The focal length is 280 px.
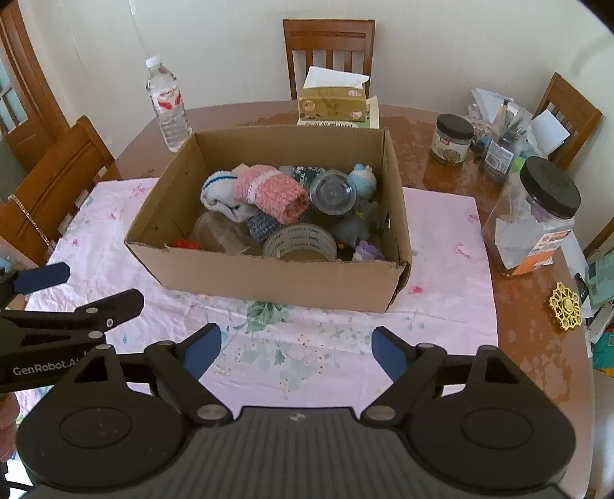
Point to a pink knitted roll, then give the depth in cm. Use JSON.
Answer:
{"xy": [273, 192], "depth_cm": 30.9}

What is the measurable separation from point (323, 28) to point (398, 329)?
1210 mm

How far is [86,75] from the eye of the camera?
3.660 feet

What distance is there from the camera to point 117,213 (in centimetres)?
44.7

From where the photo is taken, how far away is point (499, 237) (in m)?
0.332

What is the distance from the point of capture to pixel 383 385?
27.3 cm

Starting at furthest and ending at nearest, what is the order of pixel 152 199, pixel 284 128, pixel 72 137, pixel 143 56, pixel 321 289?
pixel 143 56
pixel 72 137
pixel 284 128
pixel 152 199
pixel 321 289

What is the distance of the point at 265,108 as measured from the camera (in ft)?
2.035

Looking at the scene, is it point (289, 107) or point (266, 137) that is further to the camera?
point (289, 107)

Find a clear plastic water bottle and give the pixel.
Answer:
(167, 104)

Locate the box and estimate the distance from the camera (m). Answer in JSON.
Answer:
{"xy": [269, 276], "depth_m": 0.271}

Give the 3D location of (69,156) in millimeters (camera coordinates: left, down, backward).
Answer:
(574, -270, -511)

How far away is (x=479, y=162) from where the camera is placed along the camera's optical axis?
18.11 inches

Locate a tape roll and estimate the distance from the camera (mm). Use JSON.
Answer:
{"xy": [299, 242], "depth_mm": 364}

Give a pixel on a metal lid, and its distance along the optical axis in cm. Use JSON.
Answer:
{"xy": [333, 191], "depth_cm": 30.4}

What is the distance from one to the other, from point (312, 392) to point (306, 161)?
31.5 centimetres

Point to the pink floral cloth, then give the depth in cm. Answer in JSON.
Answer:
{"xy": [115, 238], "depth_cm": 42.0}

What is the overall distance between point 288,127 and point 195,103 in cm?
131.4

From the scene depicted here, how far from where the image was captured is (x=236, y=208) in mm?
357

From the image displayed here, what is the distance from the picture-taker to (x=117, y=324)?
0.458 ft

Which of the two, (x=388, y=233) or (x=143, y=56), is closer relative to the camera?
(x=388, y=233)

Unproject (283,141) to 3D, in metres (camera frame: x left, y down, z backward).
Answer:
(0.020, -0.176, -0.385)

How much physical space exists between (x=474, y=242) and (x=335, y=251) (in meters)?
0.220
